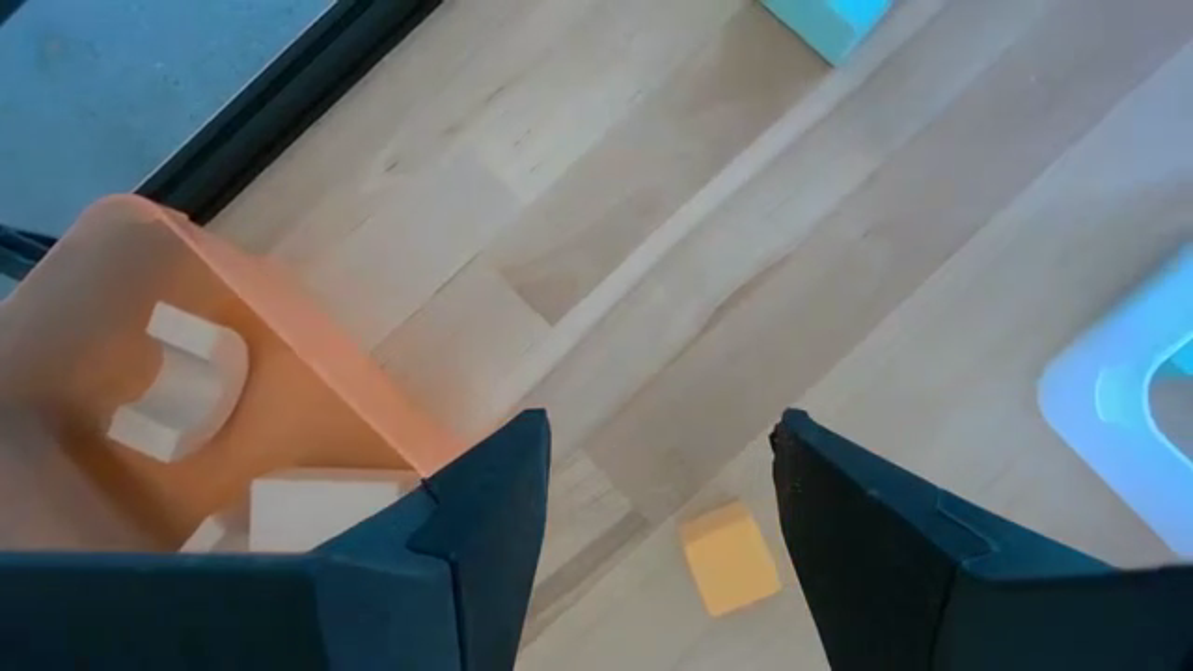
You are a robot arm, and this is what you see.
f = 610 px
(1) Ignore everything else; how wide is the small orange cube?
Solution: 31 mm.
